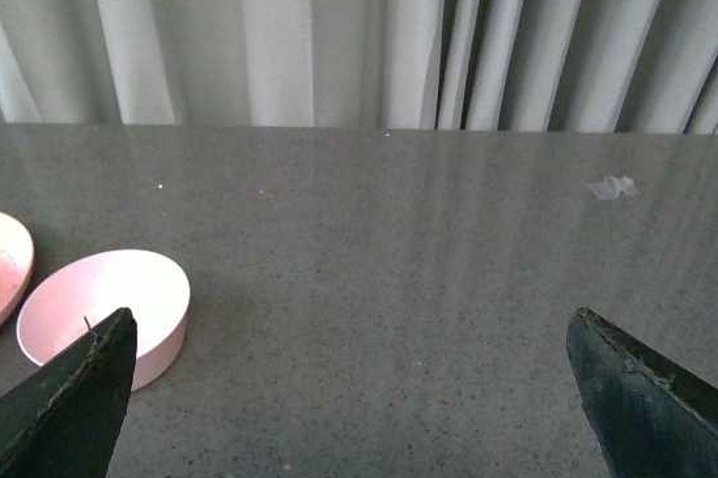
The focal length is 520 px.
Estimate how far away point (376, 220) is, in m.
0.54
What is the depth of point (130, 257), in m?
0.43
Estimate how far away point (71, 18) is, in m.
0.70
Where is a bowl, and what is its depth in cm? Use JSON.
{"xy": [144, 281], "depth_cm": 42.8}
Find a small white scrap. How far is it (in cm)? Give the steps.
Location: (606, 190)
Edge pixels: (589, 188), (634, 188)
Span in pixels = 634 - 589 = 45 px
Real span ≈ 5.3 cm
Depth = focal length · real span / span in pixels = 520 · 5.3 / 45 = 61.2 cm
